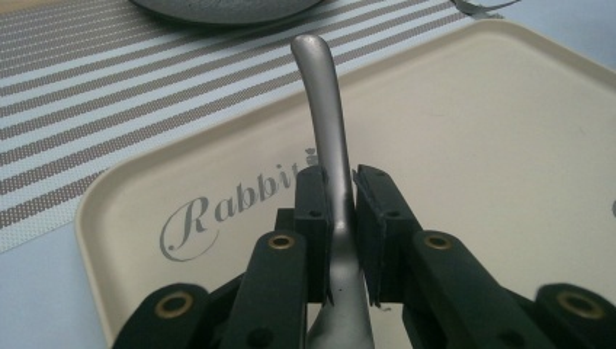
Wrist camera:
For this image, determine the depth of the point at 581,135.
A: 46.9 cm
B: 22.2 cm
B: 22.2 cm

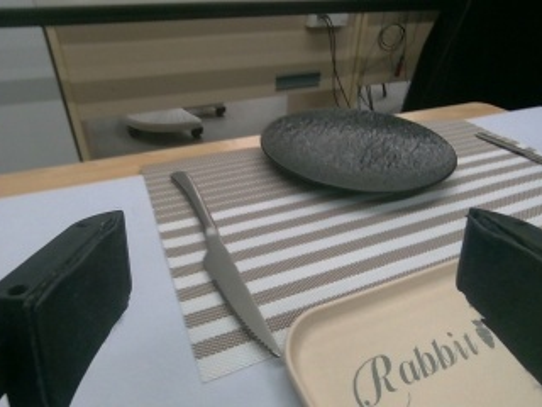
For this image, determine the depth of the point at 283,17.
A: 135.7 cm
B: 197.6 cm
A: 135.7 cm

